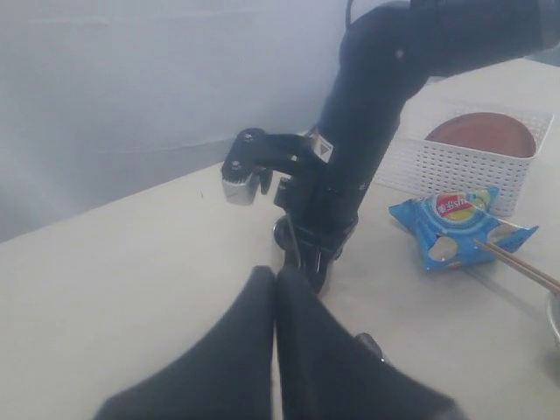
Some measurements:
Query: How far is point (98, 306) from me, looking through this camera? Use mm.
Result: 496 millimetres
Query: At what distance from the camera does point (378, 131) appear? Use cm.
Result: 35.8 centimetres
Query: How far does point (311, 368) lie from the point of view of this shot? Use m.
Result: 0.066 metres
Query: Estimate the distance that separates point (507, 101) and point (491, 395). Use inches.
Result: 25.7 inches
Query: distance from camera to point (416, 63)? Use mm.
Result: 318 millimetres
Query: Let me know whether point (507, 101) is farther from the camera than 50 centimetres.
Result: Yep
